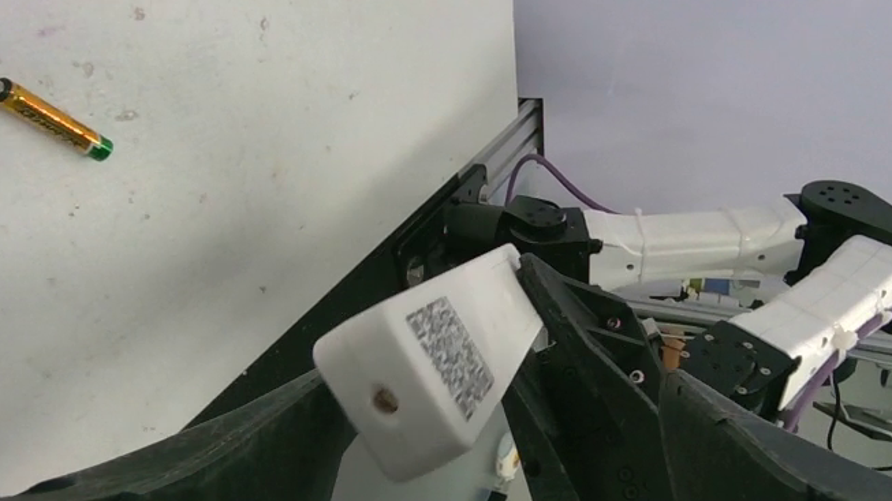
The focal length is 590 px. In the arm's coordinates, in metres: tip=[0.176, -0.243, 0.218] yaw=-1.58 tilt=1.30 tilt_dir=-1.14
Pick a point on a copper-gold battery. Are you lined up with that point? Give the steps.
Copper-gold battery: at (10, 96)
Where the gripper would land if lowered straight down: (487, 372)
Gap right in the picture: about 0.036 m (as if seen from straight overhead; perspective puts the point's pixel left of the landing spot)
Gap up in the picture: about 0.056 m
Picture right, in the arm's axes = (cos(yaw), sin(yaw)) = (cos(-1.58), sin(-1.58)) = (-0.009, -1.000)
Picture up, in the arm's axes = (-sin(yaw), cos(yaw)) = (1.000, -0.009)
Move = gap right * picture right + gap up * picture up = 0.036 * (-0.009, -1.000) + 0.056 * (1.000, -0.009) = (0.056, -0.037) m
New position = tip + move = (0.176, -0.243) + (0.056, -0.037) = (0.232, -0.280) m
Distance to move = sqrt(0.056^2 + (-0.037)^2) = 0.067 m
Lined up (within 0.02 m)? 0.067 >= 0.02, so no
